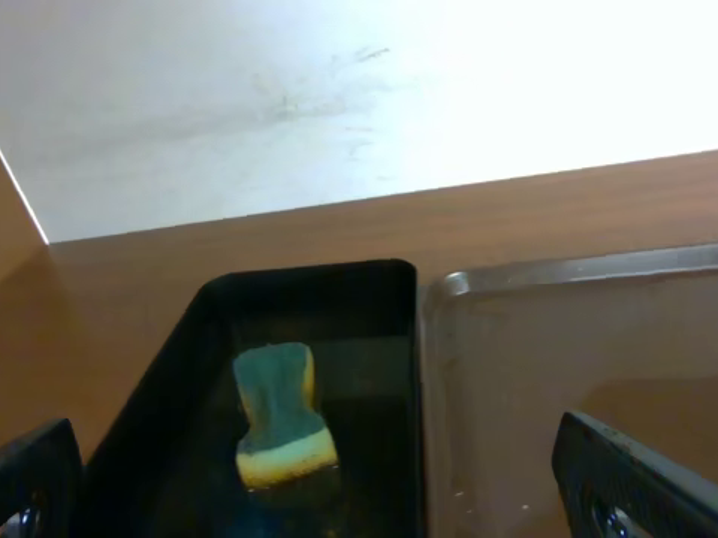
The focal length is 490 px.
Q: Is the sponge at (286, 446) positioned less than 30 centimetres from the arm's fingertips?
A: yes
